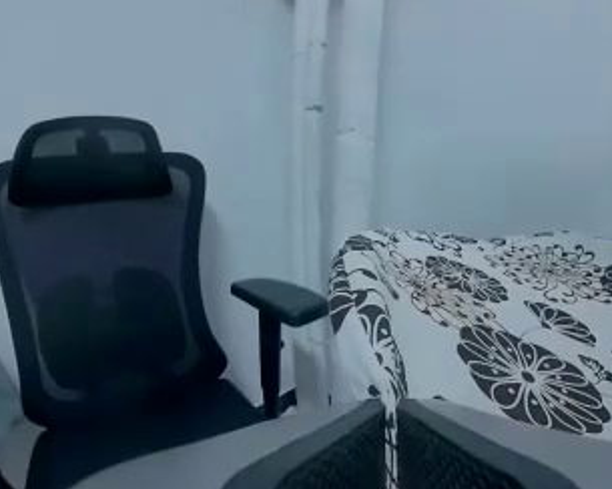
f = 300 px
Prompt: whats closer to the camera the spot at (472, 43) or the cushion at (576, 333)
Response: cushion at (576, 333)

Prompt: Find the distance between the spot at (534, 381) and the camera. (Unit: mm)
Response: 137

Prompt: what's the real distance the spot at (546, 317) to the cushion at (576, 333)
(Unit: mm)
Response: 28

